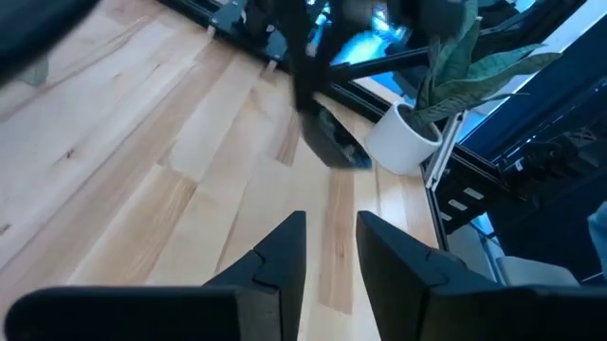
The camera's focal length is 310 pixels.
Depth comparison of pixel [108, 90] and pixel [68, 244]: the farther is pixel [108, 90].
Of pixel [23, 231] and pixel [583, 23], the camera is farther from pixel [583, 23].
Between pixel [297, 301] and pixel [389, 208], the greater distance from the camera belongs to pixel [389, 208].
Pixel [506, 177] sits 64.3 centimeters from the camera.
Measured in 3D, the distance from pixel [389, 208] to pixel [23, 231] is 37.5 centimeters.
